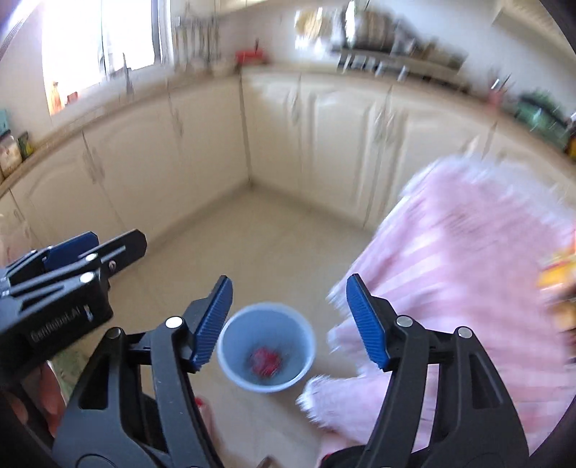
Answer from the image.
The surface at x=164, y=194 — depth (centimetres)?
Around 98.7 cm
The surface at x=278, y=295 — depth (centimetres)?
Around 89.3 cm
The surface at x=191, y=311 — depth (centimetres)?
Around 8.3 cm
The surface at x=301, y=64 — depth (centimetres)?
Around 129.7 cm
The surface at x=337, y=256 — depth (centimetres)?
Around 104.1 cm
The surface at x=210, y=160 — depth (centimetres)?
Around 113.8 cm
